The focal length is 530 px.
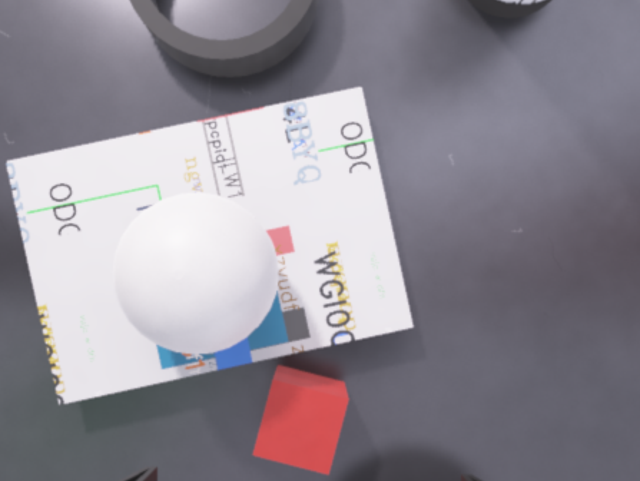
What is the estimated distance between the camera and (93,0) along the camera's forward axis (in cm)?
28.0

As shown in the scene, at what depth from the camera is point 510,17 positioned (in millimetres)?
283

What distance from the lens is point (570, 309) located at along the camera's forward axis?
27.6 centimetres

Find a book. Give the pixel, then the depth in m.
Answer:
[241, 161], 0.260 m

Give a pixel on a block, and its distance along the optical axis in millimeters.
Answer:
(302,420), 237 millimeters

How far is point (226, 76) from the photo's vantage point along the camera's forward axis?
279 millimetres

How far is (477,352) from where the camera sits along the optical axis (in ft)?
0.900

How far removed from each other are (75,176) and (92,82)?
5.4 centimetres

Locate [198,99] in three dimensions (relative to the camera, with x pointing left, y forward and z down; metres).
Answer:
(0.062, 0.278, -0.072)

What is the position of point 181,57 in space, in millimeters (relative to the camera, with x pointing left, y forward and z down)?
(68, 268, -89)

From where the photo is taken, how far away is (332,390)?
24.7cm

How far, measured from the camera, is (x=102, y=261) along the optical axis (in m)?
0.257

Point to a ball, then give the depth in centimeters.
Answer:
[195, 274], 19.1 centimeters

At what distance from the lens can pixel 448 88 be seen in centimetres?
28.0
